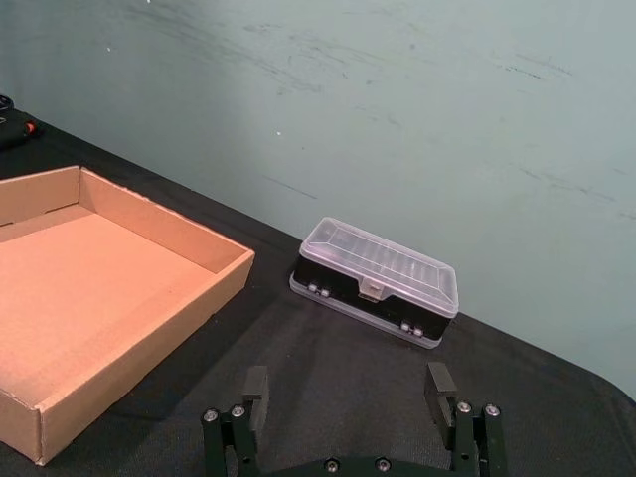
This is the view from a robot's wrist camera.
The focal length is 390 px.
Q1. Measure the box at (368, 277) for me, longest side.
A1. about 0.151 m

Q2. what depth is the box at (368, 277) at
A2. about 0.352 m

